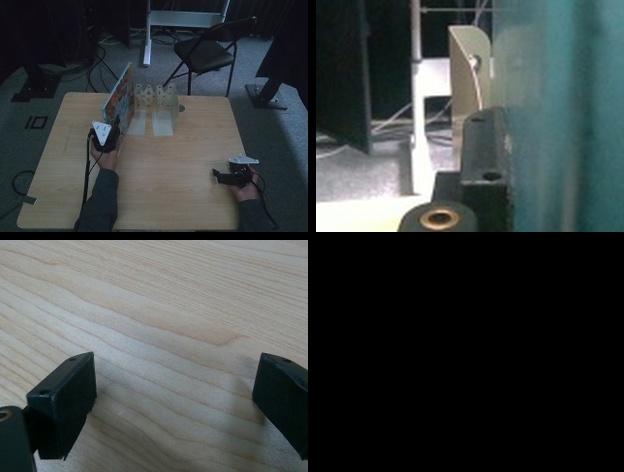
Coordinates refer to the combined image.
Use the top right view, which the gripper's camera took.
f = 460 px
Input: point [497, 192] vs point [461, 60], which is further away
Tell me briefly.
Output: Point [461, 60] sits farther back.
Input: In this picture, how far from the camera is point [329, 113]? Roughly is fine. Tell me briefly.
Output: Close to 1.8 metres.
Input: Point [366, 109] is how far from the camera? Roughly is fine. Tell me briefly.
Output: Somewhere near 1.6 metres.
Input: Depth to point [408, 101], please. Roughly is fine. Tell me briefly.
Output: 2.0 metres from the camera.
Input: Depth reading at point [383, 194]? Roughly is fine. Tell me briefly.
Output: That's 1.6 metres.
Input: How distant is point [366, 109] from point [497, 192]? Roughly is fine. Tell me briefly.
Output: That's roughly 1.5 metres.
